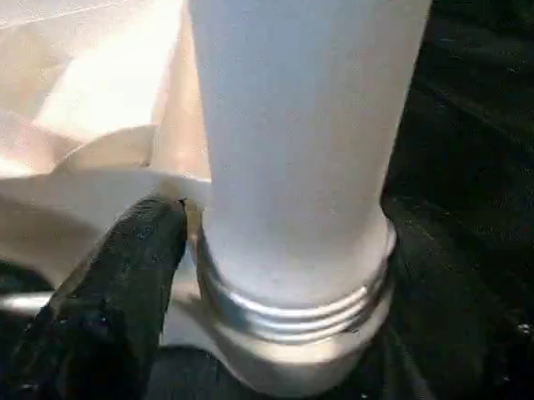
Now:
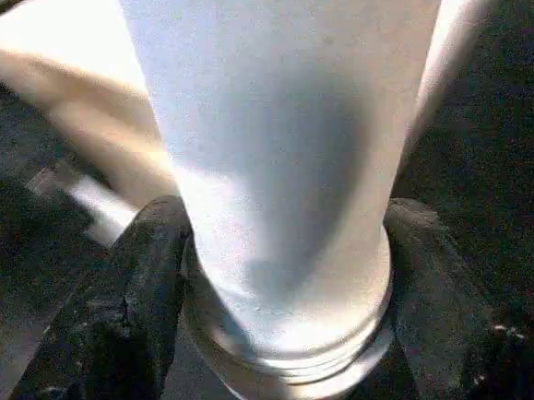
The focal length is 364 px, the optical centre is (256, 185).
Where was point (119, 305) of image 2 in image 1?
on the gripper
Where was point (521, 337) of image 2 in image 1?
on the gripper
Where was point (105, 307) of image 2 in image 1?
on the gripper
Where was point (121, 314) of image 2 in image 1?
on the gripper
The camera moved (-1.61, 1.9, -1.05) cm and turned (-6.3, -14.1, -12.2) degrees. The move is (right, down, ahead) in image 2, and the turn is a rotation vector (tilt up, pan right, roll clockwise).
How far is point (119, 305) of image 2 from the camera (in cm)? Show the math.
In image 1: it moves with the camera, so can't triangulate
Depth by eye ~ 6.3 cm
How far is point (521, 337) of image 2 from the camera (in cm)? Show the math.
In image 1: it moves with the camera, so can't triangulate
Depth by eye ~ 5.7 cm
